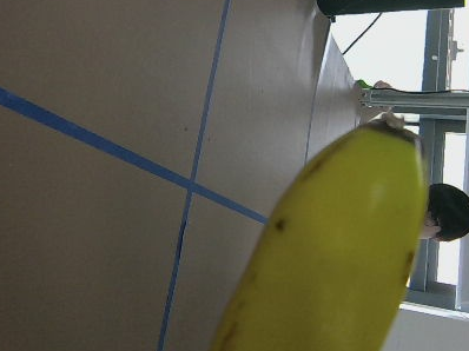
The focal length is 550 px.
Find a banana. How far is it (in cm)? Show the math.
Pixel: (311, 308)
Opposite edges: (263, 231), (403, 293)
Apparent size = sqrt((403 - 263)^2 + (293 - 231)^2) = 153 px
Real size ≈ 3.5 cm
Depth = focal length * real size / apparent size = 550 * 3.5 / 153 = 12.6 cm
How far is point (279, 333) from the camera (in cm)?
11.9
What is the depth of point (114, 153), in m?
0.45
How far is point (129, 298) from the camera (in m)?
0.48
